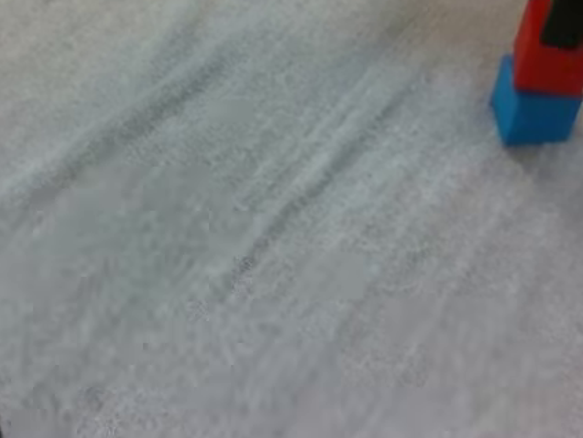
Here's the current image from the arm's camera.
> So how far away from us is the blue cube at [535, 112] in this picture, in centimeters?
48.3 centimeters.
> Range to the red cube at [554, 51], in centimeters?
45.3 centimeters.
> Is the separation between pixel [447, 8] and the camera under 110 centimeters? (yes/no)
Yes.
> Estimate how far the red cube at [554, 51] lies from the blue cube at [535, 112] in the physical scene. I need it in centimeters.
4.2 centimeters.
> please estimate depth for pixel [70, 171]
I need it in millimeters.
478 millimeters.
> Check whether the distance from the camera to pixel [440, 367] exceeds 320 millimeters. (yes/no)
Yes.
